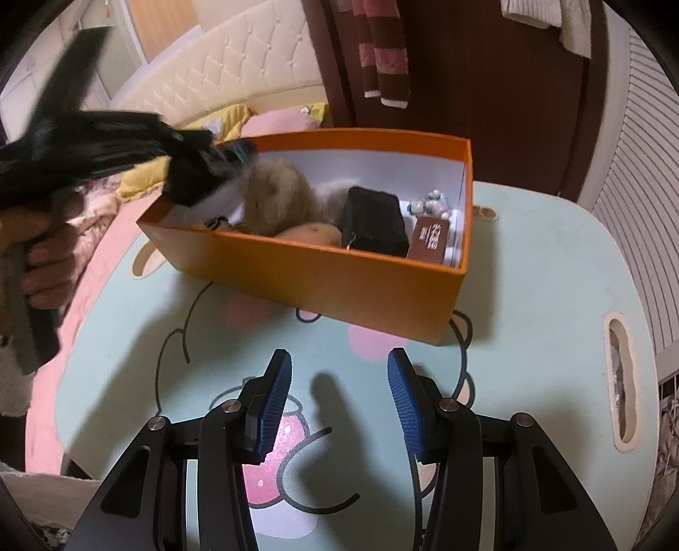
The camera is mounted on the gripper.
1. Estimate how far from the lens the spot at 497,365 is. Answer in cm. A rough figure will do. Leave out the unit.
13
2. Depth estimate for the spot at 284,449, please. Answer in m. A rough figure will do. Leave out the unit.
0.12
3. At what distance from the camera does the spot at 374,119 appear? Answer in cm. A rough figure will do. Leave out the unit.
64
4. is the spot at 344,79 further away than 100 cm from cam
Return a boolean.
false
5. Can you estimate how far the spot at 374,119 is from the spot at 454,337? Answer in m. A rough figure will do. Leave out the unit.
0.72
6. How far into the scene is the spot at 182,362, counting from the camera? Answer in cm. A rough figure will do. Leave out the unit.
16
